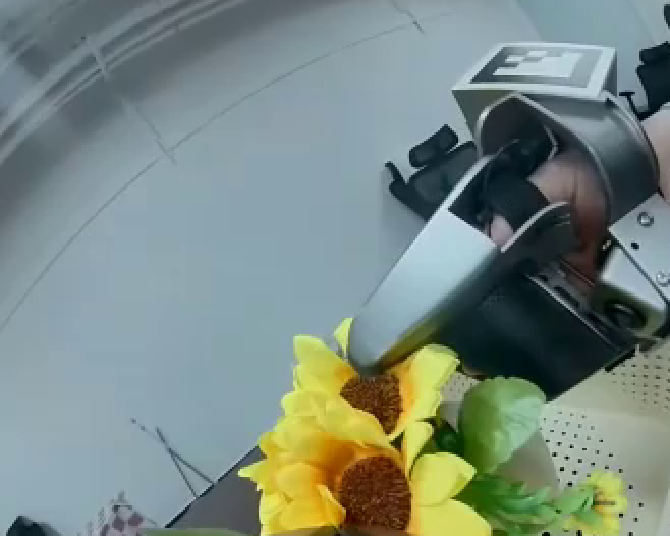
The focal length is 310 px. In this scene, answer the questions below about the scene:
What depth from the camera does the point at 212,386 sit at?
2.00 m

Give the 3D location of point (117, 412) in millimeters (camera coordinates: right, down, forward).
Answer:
(-1591, 930, 1769)

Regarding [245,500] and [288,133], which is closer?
[245,500]

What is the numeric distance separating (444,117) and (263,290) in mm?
2137

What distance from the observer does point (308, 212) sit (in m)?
2.27

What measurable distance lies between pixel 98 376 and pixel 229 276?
1.17 meters

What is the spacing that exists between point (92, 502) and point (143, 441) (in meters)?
0.79

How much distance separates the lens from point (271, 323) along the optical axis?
2.15 meters

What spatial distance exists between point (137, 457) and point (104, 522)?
3.373 ft

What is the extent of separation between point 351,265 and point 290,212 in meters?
0.58

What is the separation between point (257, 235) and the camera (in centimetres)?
216.0

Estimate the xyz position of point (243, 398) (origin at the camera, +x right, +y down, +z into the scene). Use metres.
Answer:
(-0.685, 0.923, 2.053)

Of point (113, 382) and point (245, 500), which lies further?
point (113, 382)

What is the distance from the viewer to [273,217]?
7.214 ft

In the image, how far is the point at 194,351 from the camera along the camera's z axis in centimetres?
198.2

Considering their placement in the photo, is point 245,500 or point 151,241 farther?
point 151,241

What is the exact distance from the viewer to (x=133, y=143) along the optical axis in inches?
76.49

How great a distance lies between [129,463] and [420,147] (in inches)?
119.76

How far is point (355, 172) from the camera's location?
2389 mm

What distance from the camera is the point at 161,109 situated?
200.5 cm

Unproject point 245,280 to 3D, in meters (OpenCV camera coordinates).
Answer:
(-0.616, 0.069, 2.118)
